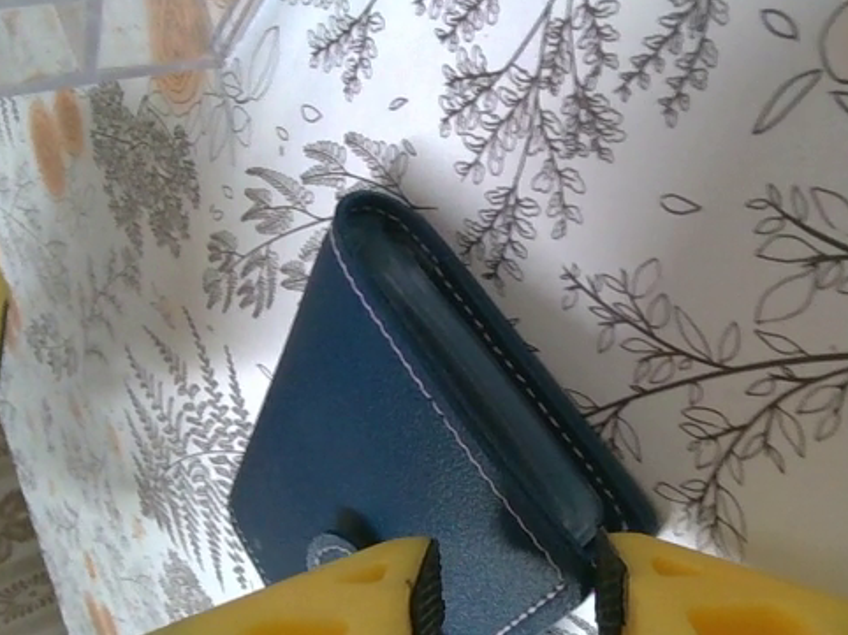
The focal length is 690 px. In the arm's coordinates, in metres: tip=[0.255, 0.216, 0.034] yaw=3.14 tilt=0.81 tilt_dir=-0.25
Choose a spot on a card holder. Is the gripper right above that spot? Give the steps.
Card holder: pixel (412, 419)
Going straight down, the gripper lands at: (541, 550)
Gap right in the picture ≈ -0.026 m
Gap up in the picture ≈ 0.013 m
Picture right, in the arm's axes = (cos(yaw), sin(yaw)) = (cos(3.14), sin(3.14)) = (-1.000, 0.002)
Picture up, in the arm's axes = (-sin(yaw), cos(yaw)) = (-0.002, -1.000)
Move = gap right * picture right + gap up * picture up = -0.026 * (-1.000, 0.002) + 0.013 * (-0.002, -1.000) = (0.026, -0.013) m
Target = tip + move = (0.255, 0.216) + (0.026, -0.013) = (0.281, 0.203) m
Length of the move = sqrt(0.026^2 + (-0.013)^2) = 0.029 m
Lined up (within 0.02 m)? 0.029 >= 0.02, so no
